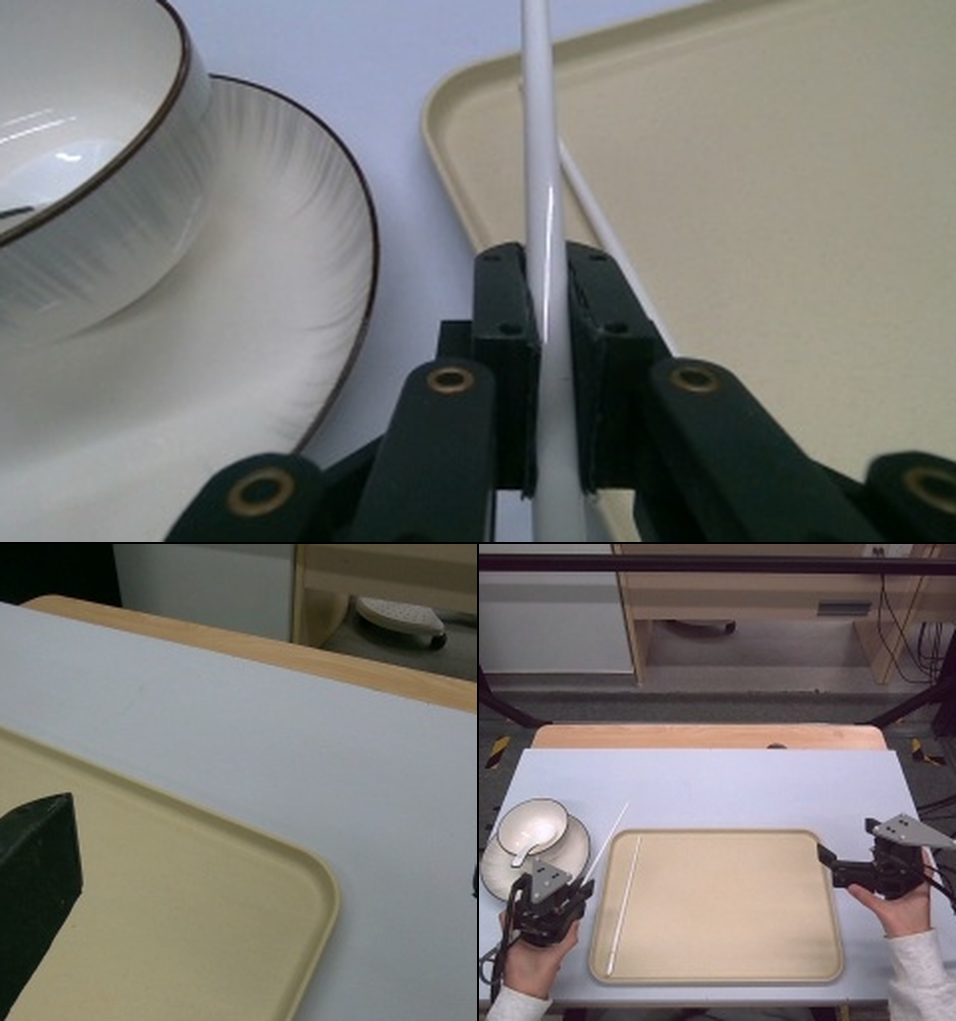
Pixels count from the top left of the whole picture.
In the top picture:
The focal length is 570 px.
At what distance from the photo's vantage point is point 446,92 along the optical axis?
0.22 metres

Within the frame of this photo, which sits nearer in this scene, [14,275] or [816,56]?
[14,275]

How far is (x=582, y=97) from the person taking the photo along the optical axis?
0.757 ft

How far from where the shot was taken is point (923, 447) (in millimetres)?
152

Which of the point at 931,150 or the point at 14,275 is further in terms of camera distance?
the point at 931,150

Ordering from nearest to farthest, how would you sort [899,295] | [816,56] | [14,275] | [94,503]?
1. [14,275]
2. [94,503]
3. [899,295]
4. [816,56]

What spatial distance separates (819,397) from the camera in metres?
0.16

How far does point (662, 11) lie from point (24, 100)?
24.1 cm

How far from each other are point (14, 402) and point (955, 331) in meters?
0.28

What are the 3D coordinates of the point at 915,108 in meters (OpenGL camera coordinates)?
(0.175, 0.065, -0.222)

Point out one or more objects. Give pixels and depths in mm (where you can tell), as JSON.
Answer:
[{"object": "thin white chopstick", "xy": [535, 142]}, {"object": "beige tray", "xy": [816, 191], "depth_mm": 200}, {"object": "white plate", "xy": [257, 298], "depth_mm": 179}, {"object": "white bowl", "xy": [47, 142], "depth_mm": 180}]

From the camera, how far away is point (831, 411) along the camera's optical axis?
15.8 centimetres

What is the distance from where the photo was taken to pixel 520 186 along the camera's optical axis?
20.5cm

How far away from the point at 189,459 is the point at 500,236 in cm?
11.4

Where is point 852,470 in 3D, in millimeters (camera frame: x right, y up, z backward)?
(99, -53, -149)

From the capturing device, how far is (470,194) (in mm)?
203

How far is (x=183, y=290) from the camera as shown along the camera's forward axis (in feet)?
0.60

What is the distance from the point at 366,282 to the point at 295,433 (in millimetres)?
43
